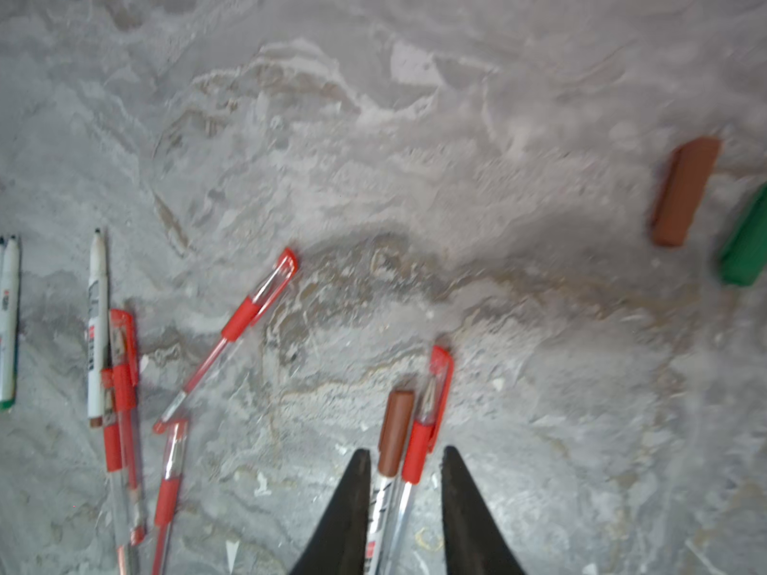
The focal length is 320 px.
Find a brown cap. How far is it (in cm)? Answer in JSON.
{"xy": [399, 410], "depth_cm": 16.6}
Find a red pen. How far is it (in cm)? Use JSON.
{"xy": [261, 298], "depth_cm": 19.4}
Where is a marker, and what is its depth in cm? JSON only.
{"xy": [98, 320], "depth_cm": 23.4}
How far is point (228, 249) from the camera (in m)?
0.210
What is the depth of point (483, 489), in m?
0.163
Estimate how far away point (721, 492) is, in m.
0.136
